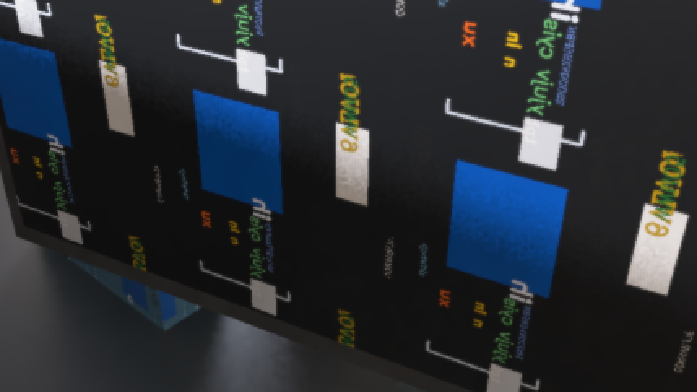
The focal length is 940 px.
Which is farther away in this picture, the point at (273, 246) or the point at (688, 298)? Between the point at (273, 246) and the point at (688, 298), the one lying at greater depth is the point at (273, 246).
Tell me which of the point at (405, 67) and the point at (450, 376) sits nearer to the lens. In the depth comparison of the point at (405, 67) and the point at (450, 376), the closer one is the point at (405, 67).
How much distance separates the camera from the point at (465, 200)? Roughly is fine. In camera coordinates, the point at (465, 200) has a depth of 365 millimetres.
